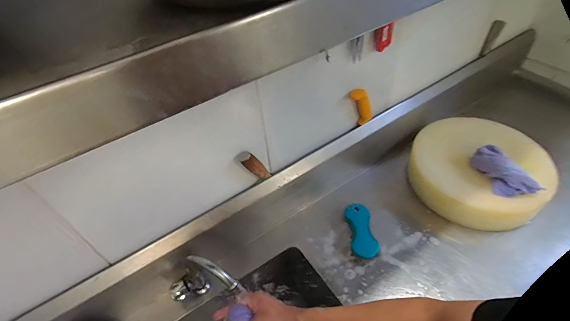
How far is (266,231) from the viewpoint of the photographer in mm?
847

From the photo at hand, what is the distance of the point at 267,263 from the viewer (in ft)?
2.680

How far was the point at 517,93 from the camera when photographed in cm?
126.2

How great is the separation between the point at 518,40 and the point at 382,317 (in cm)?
112.1

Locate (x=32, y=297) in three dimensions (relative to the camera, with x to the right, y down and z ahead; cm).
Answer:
(-49.2, 26.7, 61.7)

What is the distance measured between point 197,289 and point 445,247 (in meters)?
0.637

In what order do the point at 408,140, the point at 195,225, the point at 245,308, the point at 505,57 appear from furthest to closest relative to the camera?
the point at 505,57 → the point at 408,140 → the point at 195,225 → the point at 245,308

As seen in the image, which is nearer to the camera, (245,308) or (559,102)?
(245,308)

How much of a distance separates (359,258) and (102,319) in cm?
61.8

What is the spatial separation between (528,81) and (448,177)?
70.3 cm

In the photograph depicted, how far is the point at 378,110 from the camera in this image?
1.299 m

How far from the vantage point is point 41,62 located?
0.243 m

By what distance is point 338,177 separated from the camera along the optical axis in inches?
41.81

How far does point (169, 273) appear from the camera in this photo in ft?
2.437

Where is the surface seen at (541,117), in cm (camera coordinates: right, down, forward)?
(105.0, -17.6, 129.6)

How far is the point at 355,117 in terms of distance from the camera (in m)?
0.843

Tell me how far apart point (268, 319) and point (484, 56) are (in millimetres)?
1087

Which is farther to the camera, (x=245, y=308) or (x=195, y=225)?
(x=195, y=225)

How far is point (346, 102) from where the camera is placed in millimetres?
791

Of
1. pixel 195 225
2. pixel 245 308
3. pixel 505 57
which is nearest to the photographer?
pixel 245 308

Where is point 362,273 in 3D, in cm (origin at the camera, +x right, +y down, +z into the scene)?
(19.2, 28.0, 78.1)

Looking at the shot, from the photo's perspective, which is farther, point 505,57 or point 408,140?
point 505,57

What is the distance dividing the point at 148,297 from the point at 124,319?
0.063m
